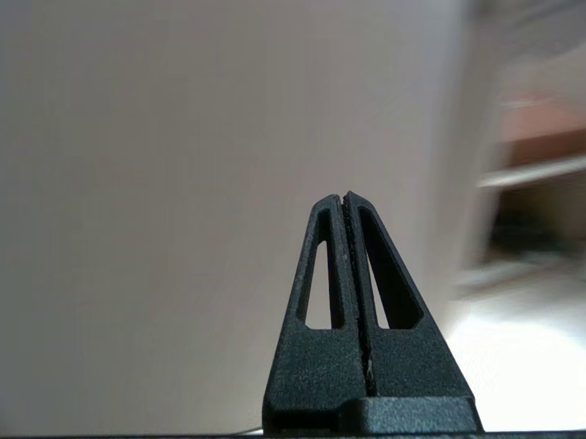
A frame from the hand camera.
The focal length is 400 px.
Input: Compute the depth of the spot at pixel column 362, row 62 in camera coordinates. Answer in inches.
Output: about 20.4 inches
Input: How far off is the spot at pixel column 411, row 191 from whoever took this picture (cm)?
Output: about 66.1 centimeters
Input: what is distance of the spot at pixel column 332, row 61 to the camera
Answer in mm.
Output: about 510 millimeters
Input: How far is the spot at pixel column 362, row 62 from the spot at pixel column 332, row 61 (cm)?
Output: about 4.0 centimeters
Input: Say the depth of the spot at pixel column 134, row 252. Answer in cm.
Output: about 58.9 centimeters
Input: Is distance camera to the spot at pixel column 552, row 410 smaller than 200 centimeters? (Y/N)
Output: Y
